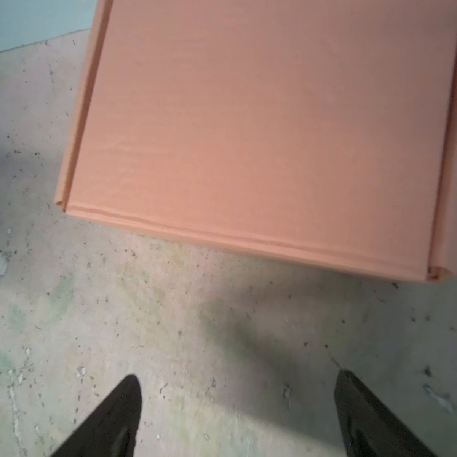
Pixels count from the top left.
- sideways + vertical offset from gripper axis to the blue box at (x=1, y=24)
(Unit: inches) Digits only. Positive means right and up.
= (-6.6, 5.3)
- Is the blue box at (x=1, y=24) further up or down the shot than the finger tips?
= up
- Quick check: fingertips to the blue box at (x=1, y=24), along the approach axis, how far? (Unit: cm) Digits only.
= 17.6
